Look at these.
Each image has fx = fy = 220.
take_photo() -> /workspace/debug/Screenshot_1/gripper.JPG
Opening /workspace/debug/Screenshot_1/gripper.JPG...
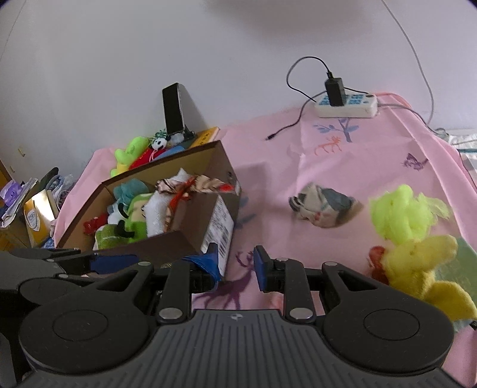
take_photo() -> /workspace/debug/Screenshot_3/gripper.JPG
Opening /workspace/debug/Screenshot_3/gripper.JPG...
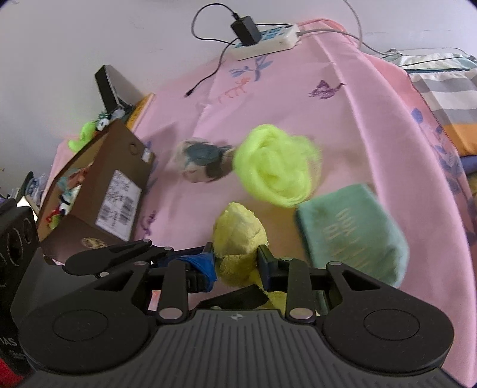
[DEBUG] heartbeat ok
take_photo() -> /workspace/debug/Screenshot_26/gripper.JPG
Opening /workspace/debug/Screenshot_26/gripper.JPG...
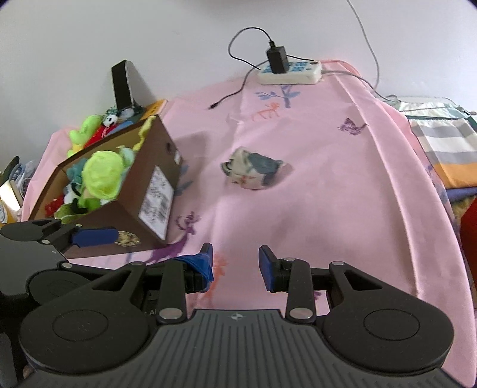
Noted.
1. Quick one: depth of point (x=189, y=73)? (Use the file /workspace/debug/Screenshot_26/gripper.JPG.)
24.5 inches
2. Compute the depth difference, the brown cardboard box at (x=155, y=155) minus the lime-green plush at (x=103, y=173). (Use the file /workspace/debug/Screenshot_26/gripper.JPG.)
2.1 inches
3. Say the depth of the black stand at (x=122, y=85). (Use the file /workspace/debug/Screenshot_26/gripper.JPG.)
23.4 inches
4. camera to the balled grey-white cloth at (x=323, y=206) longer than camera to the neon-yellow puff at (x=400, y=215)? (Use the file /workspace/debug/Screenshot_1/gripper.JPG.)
yes
